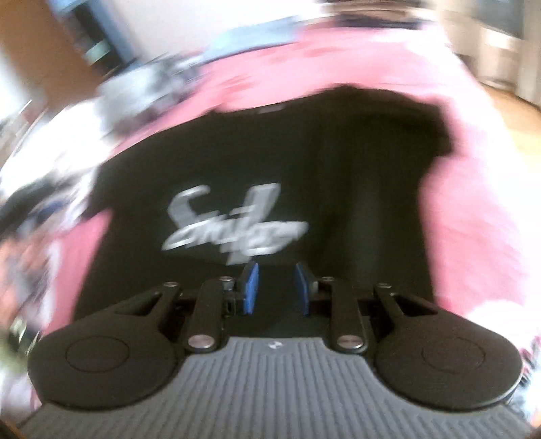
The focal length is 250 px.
Going by depth from the camera, is the black T-shirt @ 338,152 the nearer one relative to the pink bedspread @ 474,188? No
Can you tell me which is farther away, the silver logo @ 233,226 or the spot at pixel 138,34? The spot at pixel 138,34 is further.
hey which is further back, the spot at pixel 236,53 or the spot at pixel 236,272 That would be the spot at pixel 236,53.
is the spot at pixel 165,303 more distant from the lens than the spot at pixel 371,267 No
Under 6in from the camera, the spot at pixel 320,255? No
If I drew a straight line from the black T-shirt @ 338,152 to the pink bedspread @ 474,188, how long would it be? Measure in inches. It comes to 6.5in.
